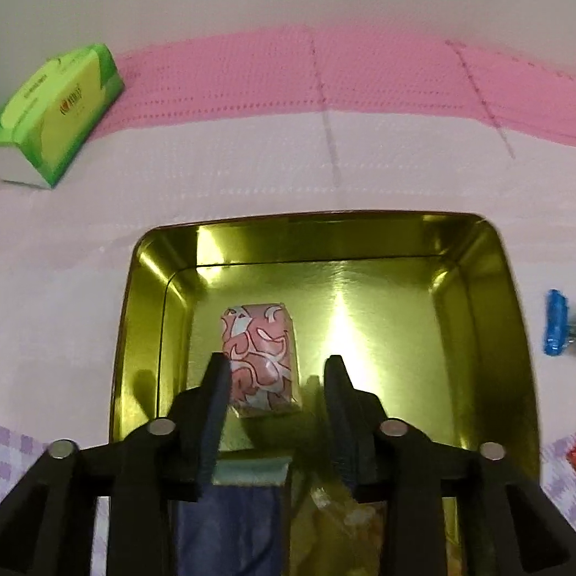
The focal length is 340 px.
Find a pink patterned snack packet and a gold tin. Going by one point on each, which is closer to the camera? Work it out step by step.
Pink patterned snack packet: at (260, 343), depth: about 14.8 cm
Gold tin: at (511, 343), depth: about 12.4 cm
Compare the depths: 12.4 < 14.8
Answer: gold tin
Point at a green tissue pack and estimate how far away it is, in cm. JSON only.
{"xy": [50, 120], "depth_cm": 21.0}
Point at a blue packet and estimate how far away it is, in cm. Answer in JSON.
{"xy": [229, 528], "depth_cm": 12.2}
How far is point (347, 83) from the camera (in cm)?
25.4
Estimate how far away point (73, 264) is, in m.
0.204
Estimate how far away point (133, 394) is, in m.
0.134
